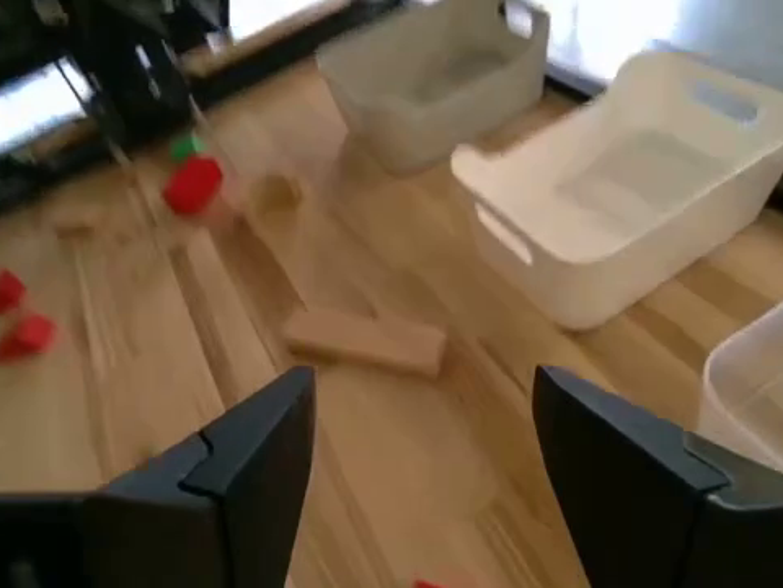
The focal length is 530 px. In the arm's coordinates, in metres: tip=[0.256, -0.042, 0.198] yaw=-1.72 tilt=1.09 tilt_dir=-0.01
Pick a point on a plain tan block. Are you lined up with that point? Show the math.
Plain tan block: at (393, 343)
Spot straight below the gripper: below the picture
Gap right in the picture ≈ -0.056 m
Gap up in the picture ≈ 0.162 m
Picture right, in the arm's axes = (cos(yaw), sin(yaw)) = (cos(-1.72), sin(-1.72)) = (-0.149, -0.989)
Picture up, in the arm's axes = (-sin(yaw), cos(yaw)) = (0.989, -0.149)
Move = gap right × picture right + gap up × picture up = -0.056 × (-0.149, -0.989) + 0.162 × (0.989, -0.149) = (0.169, 0.031) m
New position = tip + move = (0.256, -0.042) + (0.169, 0.031) = (0.425, -0.011) m
Length of the move = √(0.169² + 0.031²) = 0.172 m
Lined up (within 0.02 m)? 0.172 ≥ 0.02, so no
